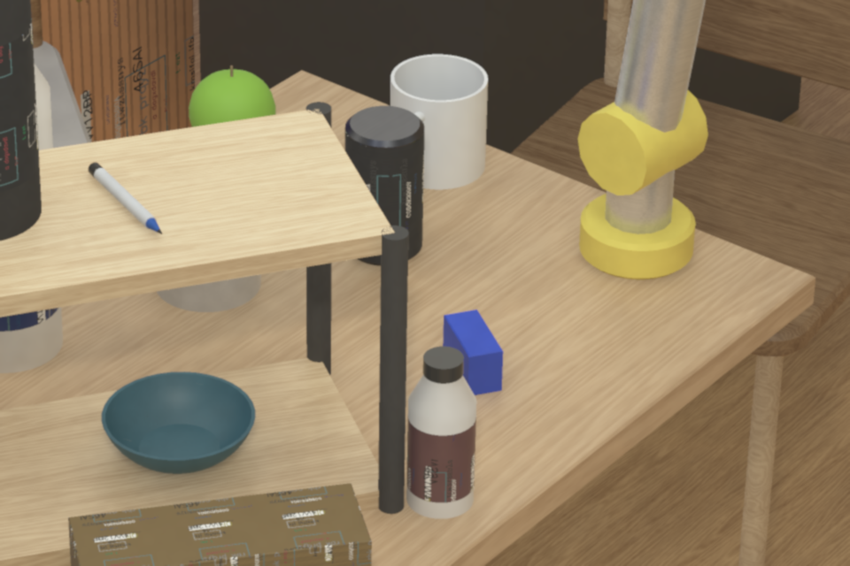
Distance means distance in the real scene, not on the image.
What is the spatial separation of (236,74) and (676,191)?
2.928 ft

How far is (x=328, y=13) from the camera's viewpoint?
13.578 ft

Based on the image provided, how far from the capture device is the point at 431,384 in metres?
2.430

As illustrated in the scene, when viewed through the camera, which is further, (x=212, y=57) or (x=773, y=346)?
(x=212, y=57)

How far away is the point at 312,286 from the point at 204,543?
319 millimetres

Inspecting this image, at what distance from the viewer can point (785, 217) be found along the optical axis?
3.628m

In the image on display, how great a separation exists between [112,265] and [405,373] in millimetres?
243

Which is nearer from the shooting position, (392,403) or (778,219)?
(392,403)

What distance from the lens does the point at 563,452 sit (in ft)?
8.381

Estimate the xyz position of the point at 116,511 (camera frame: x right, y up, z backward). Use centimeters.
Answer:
(-22.1, -16.4, -236.1)

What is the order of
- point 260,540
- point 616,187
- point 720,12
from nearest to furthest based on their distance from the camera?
point 260,540 → point 616,187 → point 720,12

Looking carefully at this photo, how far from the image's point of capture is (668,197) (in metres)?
2.752

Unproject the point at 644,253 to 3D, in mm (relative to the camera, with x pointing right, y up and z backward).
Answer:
(182, 25, -2745)

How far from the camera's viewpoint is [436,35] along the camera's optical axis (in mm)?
4037

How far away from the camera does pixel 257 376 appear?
2605 millimetres

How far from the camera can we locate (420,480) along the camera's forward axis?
2.467 m

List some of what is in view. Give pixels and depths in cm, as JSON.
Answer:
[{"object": "bottle", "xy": [441, 438], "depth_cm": 243.9}, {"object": "pen", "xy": [124, 196], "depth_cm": 237.8}]

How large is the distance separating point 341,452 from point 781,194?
1.259 meters
